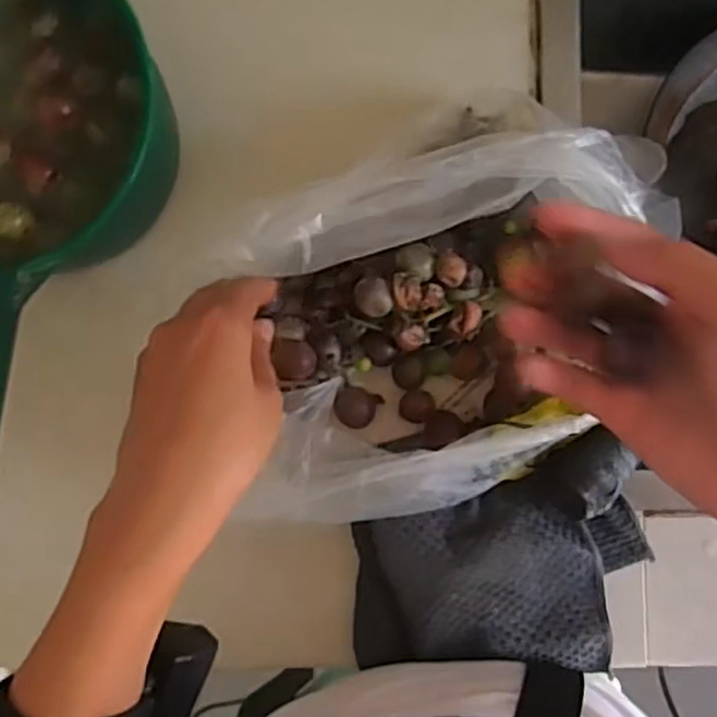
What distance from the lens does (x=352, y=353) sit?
45.1cm

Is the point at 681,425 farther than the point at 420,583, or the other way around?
the point at 420,583

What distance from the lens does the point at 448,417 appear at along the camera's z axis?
411mm

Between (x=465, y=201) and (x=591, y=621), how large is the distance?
0.246 meters

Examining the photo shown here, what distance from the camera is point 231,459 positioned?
30.8 cm

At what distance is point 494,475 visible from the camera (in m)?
0.393

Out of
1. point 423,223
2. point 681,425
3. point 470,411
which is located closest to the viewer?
point 681,425

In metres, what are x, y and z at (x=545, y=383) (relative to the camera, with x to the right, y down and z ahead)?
(0.068, 0.009, 0.258)

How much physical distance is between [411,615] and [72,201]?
0.962ft

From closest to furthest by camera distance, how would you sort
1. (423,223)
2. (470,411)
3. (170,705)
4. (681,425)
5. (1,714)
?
(681,425) < (1,714) < (170,705) < (423,223) < (470,411)

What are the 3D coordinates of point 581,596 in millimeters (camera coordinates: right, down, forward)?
(131, 138, 412)

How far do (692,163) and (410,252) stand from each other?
0.328m

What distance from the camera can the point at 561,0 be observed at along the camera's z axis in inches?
17.68

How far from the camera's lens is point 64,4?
0.431 metres

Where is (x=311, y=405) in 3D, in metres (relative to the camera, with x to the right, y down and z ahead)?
(-0.024, 0.028, 0.429)

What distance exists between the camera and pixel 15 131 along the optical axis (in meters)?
0.433

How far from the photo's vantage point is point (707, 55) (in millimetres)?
555

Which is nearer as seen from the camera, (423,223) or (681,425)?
(681,425)

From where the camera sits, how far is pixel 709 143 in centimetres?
59.5

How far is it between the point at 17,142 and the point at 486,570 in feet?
1.139

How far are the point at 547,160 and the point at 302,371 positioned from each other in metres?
0.176

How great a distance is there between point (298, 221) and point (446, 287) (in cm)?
8.8
